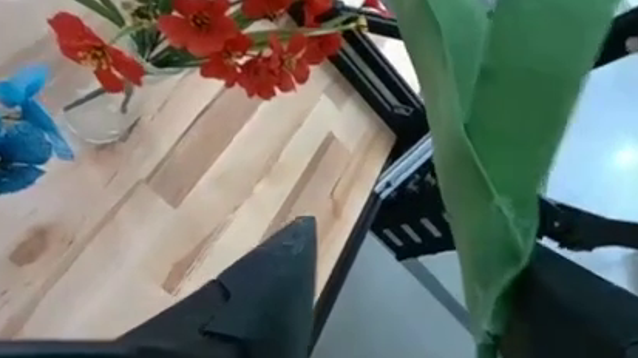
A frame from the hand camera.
(1) From the camera's viewpoint, is the leaves at [490, 324] closer in than the surface at [300, 13]? Answer yes or no.
Solution: yes
(2) Estimate the distance between the camera and the surface at [586, 190]. (in metres) Just the number.
Solution: 3.025
(3) Estimate the depth separation of the surface at [223, 101] relative to the surface at [450, 104]. (in metres) Just the number.
Solution: 0.466
(4) What's the as-the-crow-flies distance from the surface at [300, 13] to the leaves at [490, 324] in metres? Just the number.
Solution: 0.273
